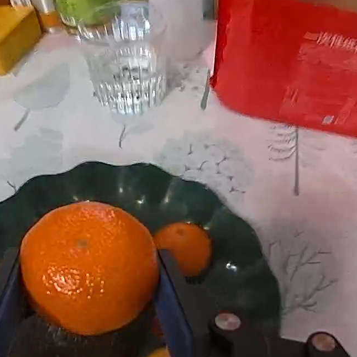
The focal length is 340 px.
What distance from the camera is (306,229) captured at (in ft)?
0.881

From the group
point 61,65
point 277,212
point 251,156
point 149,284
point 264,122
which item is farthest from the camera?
point 61,65

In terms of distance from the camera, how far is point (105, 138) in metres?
0.315

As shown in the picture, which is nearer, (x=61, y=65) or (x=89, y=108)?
(x=89, y=108)

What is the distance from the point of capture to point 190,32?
360 millimetres

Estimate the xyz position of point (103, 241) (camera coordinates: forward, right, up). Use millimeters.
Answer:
(99, -22, -19)

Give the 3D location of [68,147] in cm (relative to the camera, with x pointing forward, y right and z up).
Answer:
(30.6, -10.4, 3.0)

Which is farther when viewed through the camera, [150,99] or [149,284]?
[150,99]

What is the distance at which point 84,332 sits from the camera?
9.8 cm

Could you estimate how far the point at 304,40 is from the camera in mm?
234

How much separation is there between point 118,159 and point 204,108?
107mm

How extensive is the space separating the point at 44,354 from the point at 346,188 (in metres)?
0.280

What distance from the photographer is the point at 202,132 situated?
323mm

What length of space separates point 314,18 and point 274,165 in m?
0.136

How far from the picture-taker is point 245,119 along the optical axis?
13.18 inches

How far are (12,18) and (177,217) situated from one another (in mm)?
340

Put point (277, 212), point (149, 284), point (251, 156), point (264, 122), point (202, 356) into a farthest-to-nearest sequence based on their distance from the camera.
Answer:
point (264, 122) > point (251, 156) > point (277, 212) > point (149, 284) > point (202, 356)

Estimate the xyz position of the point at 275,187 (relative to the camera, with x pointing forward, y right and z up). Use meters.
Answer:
(0.291, 0.086, -0.008)

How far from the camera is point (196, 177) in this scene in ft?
0.961

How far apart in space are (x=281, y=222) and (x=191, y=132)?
0.120 metres

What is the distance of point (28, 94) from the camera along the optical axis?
1.140 feet

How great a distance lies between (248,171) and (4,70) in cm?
31.2

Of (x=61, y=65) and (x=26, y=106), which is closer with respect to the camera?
(x=26, y=106)
